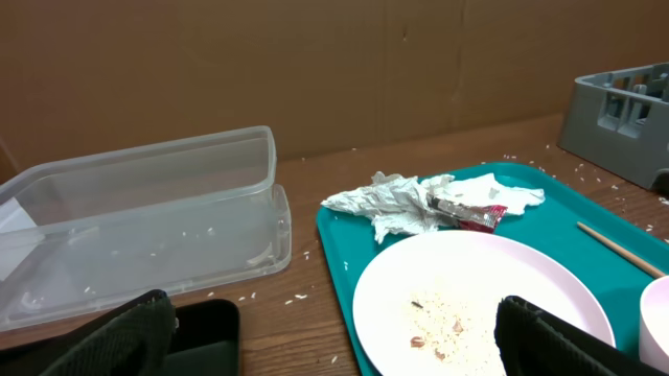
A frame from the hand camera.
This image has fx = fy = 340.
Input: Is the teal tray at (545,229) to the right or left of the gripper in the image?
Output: right
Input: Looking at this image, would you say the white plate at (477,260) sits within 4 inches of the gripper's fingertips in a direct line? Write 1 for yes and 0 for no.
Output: 0
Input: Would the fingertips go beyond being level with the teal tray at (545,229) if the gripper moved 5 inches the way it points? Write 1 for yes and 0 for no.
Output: 0
